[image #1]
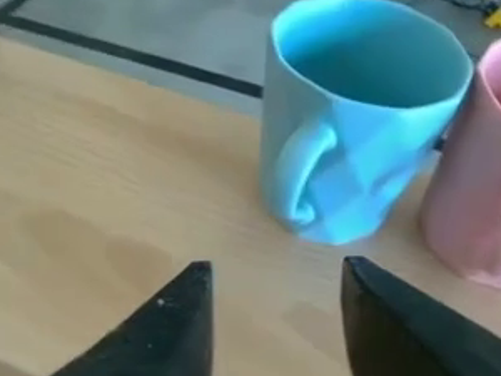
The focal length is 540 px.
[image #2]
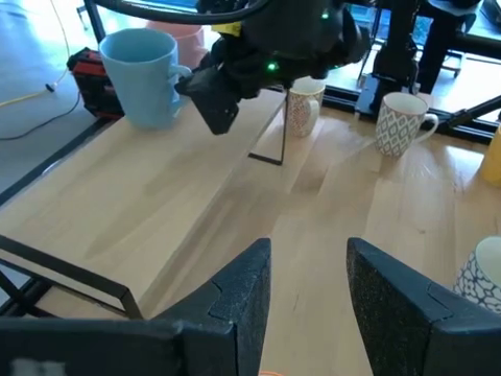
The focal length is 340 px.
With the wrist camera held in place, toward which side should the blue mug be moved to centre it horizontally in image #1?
left
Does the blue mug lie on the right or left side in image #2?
left
